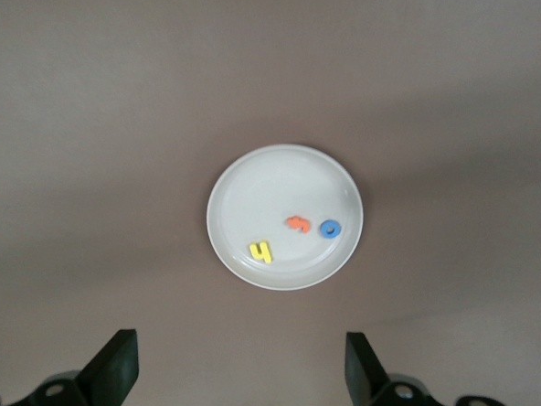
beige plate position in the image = <249, 187>
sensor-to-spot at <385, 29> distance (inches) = 16
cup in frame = No.
